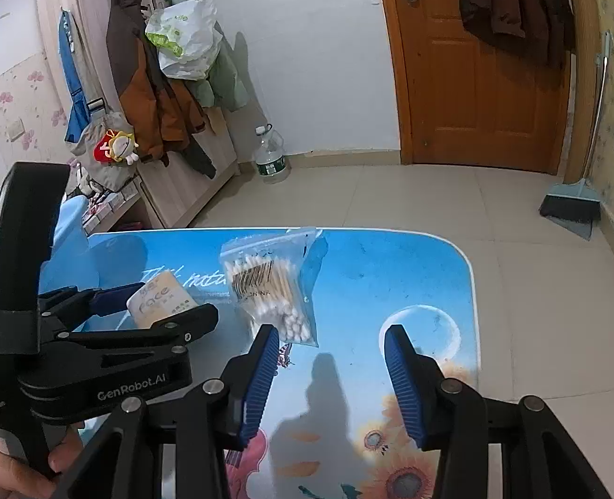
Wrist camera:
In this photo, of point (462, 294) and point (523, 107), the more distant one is point (523, 107).
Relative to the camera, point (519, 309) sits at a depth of 677mm.
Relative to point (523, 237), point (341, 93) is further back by 417mm.
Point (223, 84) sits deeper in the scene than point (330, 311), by 965mm.
